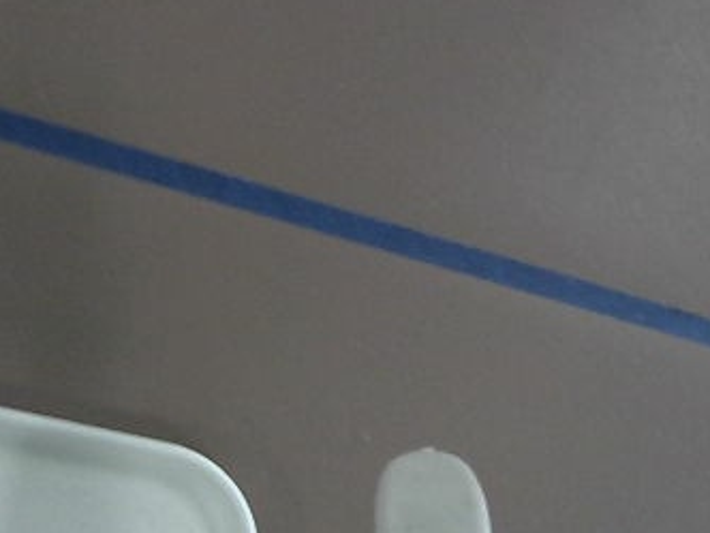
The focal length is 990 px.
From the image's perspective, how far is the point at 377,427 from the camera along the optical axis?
0.316 m

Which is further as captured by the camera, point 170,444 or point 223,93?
point 223,93

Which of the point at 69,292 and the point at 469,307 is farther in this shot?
the point at 469,307

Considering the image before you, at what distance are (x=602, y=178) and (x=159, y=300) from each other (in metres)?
0.157

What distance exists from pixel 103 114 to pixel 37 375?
0.083 metres

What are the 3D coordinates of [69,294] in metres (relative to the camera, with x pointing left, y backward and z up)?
(0.086, -0.303, -0.009)

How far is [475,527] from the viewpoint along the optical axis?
0.499 ft

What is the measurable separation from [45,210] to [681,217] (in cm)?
21.5

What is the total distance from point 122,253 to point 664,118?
0.195 m

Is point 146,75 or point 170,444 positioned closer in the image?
point 170,444

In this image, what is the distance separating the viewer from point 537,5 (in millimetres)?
354

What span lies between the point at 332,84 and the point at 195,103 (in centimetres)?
4.6

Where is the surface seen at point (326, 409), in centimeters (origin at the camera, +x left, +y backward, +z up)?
(0.9, -31.4, -4.5)

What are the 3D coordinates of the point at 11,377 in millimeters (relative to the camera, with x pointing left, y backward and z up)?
(102, -296, -33)

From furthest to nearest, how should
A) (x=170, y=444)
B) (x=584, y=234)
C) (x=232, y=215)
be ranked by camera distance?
(x=584, y=234)
(x=232, y=215)
(x=170, y=444)

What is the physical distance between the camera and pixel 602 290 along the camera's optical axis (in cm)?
34.1

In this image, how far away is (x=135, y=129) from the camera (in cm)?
31.6

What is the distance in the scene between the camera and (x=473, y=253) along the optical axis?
1.093 feet

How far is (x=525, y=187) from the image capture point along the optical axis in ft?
1.119

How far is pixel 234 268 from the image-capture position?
1.035 ft

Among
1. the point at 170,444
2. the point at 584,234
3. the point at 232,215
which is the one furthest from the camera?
the point at 584,234

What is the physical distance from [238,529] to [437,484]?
0.152 meters

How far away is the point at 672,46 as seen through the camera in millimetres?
363
